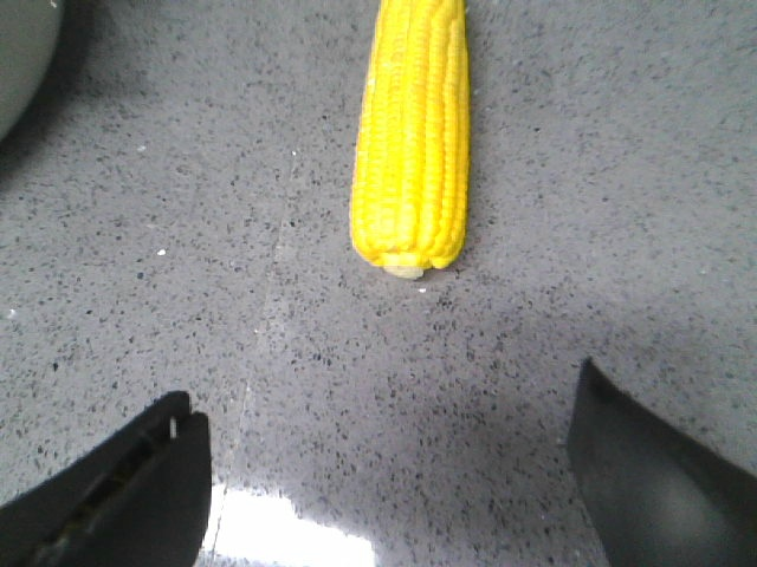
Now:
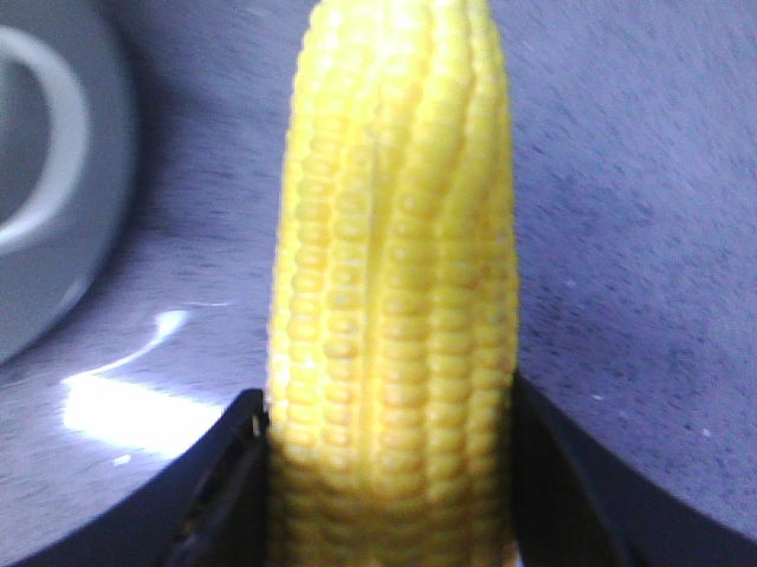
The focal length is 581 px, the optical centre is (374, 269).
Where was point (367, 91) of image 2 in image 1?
out of view
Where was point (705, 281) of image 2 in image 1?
[607, 77]
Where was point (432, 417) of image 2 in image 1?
moved
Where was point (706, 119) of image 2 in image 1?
out of view
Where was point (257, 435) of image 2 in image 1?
on the gripper
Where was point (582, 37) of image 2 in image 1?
out of view
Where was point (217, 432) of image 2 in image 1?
on the gripper
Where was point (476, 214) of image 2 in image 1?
moved
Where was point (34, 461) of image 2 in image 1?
out of view
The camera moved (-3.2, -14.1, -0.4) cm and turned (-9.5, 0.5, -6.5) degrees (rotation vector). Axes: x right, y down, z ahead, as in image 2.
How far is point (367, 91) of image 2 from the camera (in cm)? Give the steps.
Match in image 1: out of view, so can't triangulate
Depth by eye ≈ 9.1 cm
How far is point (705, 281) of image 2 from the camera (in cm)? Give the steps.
Match in image 1: (607, 77)
Lens distortion: small
With the camera's turn undone = (607, 77) rotated by (9.5, -0.5, 6.5) degrees = (644, -6)
Parallax in y = -6 - 281 = -287 px
Pixels from centre = -6 - 269 = -275 px
Depth = (focal length * move down - pixels from centre * move ahead) / parallax = (581 * (-14.1) - (-275) * (-0.4)) / (-287) = (-8192.1 - 110) / (-287) = -8302.1 / (-287) = 28.9 cm
